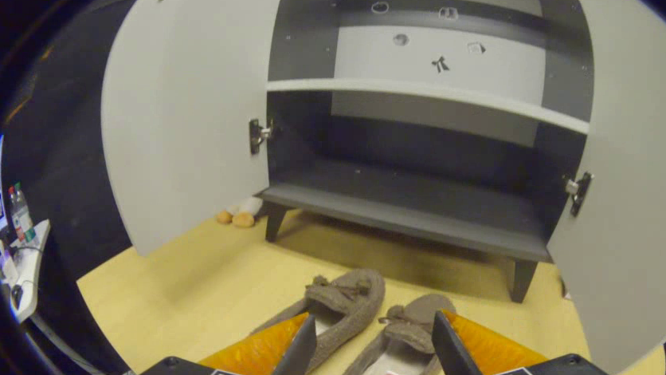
- pixel <441, 145> camera distance (mm): 544
- pixel <423, 139> distance from viewpoint (mm): 559
- sensor-to-white shelf @ <422, 88> distance (mm): 270
- viewer distance to the dark bottom shelf @ <414, 207> (mm): 376
